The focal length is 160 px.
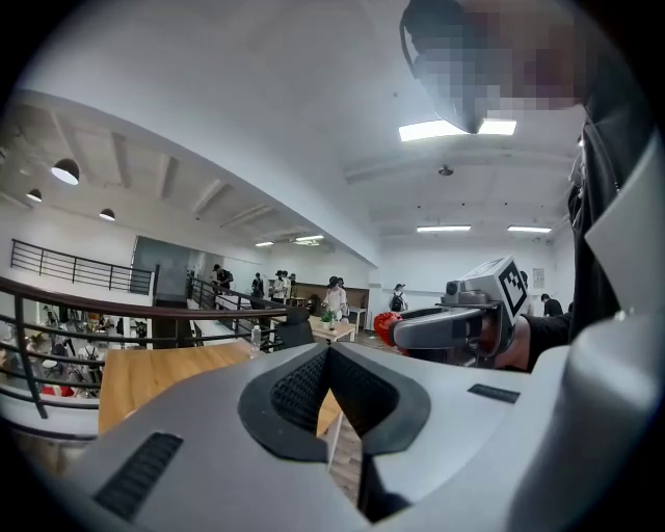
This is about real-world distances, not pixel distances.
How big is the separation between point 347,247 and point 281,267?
3.646 m

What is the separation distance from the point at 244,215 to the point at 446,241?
544.4 centimetres

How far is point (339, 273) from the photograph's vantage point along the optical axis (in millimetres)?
4613

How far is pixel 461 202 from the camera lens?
2345 mm

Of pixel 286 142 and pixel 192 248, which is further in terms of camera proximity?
pixel 192 248

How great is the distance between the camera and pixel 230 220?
170.95 inches

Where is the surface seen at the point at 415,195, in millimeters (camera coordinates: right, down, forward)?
(1508, -1347, 2545)

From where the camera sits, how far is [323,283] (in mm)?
4779

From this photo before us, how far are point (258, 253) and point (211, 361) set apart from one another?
5586 mm

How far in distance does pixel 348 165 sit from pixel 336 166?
0.228 metres

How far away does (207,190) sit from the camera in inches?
123.17

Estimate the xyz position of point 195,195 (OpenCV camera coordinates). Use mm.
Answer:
(-3708, -1989, 3237)

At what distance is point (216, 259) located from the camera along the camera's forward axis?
464.2cm

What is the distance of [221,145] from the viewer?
0.784 meters

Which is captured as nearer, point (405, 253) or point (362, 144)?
point (362, 144)

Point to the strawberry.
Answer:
[382, 330]

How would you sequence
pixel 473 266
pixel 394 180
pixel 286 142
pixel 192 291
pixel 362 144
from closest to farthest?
pixel 286 142 → pixel 362 144 → pixel 394 180 → pixel 473 266 → pixel 192 291

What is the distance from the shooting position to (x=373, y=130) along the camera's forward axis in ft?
4.988
